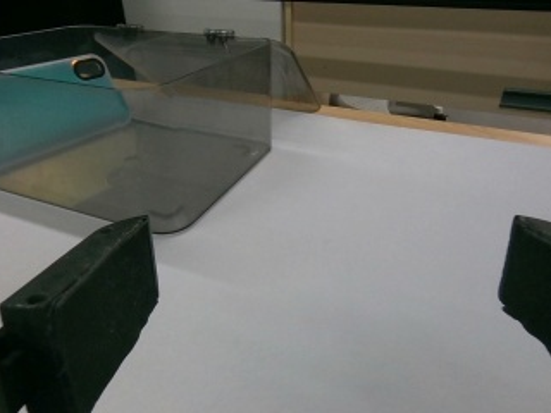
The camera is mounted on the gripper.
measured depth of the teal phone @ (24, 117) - 243 mm.
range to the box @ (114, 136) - 219 mm.
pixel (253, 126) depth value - 311 mm.
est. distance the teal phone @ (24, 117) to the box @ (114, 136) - 72 mm.
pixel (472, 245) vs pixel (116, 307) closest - Pixel (116, 307).
